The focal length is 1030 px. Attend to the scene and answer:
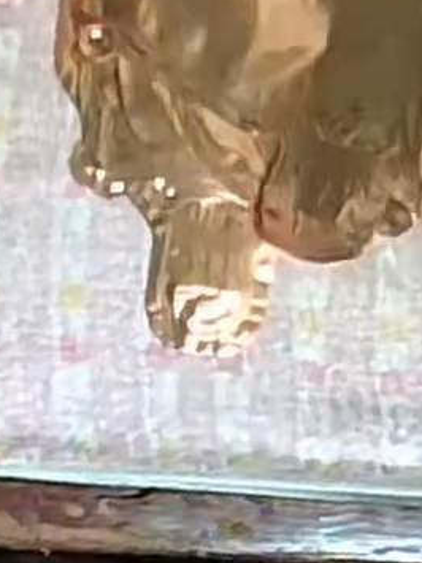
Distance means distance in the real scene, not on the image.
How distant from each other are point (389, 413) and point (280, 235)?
0.237 feet

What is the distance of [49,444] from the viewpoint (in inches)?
13.19

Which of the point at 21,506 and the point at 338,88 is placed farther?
the point at 338,88

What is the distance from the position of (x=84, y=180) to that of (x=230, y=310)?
67 mm

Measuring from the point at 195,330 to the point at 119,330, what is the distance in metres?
0.026

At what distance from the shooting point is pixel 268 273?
1.163 feet

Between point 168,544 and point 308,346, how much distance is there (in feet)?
0.268

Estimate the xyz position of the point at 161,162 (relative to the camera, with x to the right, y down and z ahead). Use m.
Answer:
(-0.017, -0.041, 0.349)

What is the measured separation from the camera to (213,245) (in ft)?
1.155

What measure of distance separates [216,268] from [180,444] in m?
0.061

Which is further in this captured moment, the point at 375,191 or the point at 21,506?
the point at 375,191

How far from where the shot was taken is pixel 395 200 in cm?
36.0

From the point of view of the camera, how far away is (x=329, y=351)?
0.359m

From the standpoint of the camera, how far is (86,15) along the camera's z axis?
34.8 centimetres

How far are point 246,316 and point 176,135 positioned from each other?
0.066m

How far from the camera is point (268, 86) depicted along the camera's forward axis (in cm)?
35.8

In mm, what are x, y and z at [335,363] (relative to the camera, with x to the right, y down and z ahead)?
(43, 29, 359)

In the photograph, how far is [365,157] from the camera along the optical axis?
1.178ft

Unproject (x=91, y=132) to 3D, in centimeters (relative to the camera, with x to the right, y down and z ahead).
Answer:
(-4.1, -5.1, 34.7)

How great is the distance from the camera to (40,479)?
330mm
